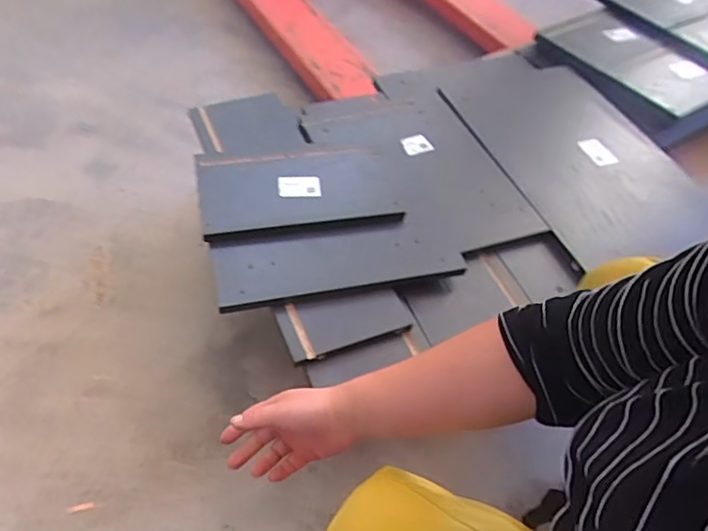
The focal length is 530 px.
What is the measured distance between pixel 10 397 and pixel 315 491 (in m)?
0.496

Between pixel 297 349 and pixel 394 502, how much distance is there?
252mm

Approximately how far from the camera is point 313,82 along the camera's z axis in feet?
4.148

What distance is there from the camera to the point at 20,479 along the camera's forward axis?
2.324 ft

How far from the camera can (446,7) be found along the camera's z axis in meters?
1.336

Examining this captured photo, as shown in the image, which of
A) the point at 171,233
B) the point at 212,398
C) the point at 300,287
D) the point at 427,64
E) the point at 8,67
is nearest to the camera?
the point at 300,287

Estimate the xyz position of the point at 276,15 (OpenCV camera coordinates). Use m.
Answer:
(-0.195, -0.622, 1.283)

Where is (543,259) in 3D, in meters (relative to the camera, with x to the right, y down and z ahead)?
(0.274, -0.010, 0.828)

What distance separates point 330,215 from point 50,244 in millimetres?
568

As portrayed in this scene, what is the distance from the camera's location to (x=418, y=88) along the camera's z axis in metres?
1.037

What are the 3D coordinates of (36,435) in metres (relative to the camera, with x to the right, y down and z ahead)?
(-0.481, 0.258, 0.745)

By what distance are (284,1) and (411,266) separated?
35.89 inches

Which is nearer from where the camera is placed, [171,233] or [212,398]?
[212,398]

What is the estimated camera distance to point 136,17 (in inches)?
49.93

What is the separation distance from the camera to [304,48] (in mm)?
1247

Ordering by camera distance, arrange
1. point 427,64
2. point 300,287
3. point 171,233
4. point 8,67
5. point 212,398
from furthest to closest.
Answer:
1. point 427,64
2. point 8,67
3. point 171,233
4. point 212,398
5. point 300,287

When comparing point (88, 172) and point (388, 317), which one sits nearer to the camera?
point (388, 317)

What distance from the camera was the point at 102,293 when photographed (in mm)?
905

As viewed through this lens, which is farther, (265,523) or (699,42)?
(699,42)

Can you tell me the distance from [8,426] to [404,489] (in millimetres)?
624

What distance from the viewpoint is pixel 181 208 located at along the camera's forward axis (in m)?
1.052

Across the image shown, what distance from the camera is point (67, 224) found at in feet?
3.162

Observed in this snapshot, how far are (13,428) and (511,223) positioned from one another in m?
0.826
